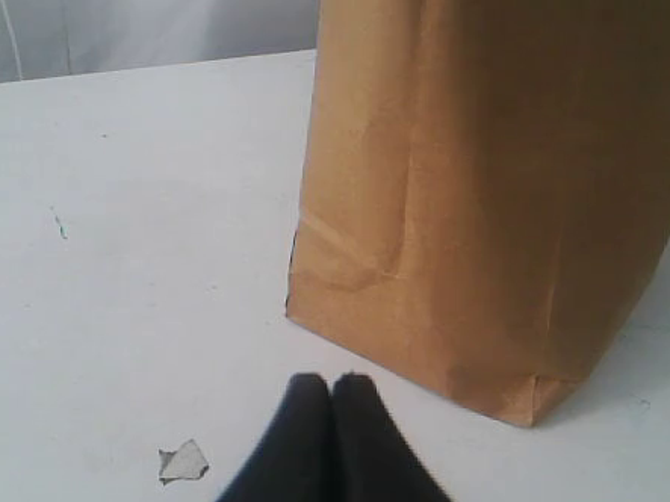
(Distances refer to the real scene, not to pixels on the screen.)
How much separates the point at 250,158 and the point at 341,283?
9.09 inches

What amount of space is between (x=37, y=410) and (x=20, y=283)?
10.3 centimetres

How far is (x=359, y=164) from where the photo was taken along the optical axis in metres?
0.314

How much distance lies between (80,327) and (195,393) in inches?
3.16

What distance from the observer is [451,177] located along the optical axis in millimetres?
282

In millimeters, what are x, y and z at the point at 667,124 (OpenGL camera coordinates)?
(122, 47, -277)

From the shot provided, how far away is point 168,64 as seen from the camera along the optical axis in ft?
2.472

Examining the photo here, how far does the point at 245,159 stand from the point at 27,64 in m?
0.284

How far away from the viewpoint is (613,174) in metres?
0.284

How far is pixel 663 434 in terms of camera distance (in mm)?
349

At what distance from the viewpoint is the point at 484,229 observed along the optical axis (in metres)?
0.290

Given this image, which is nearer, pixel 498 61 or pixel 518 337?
pixel 498 61

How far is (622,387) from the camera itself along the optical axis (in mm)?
374

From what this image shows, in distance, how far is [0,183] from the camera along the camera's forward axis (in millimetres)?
506

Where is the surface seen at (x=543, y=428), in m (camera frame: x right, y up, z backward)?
(0.095, -0.081, -0.346)

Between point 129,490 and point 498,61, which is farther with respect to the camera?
point 129,490

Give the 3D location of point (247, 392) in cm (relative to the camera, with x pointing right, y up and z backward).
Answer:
(-4.1, -6.7, -35.3)

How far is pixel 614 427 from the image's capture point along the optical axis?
0.351m

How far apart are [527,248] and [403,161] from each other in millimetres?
60

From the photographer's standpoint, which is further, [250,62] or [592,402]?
[250,62]

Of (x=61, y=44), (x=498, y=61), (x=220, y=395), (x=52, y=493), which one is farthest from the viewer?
(x=61, y=44)

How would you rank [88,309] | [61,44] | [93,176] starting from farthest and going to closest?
[61,44]
[93,176]
[88,309]

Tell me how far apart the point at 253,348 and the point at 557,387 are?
0.483 ft
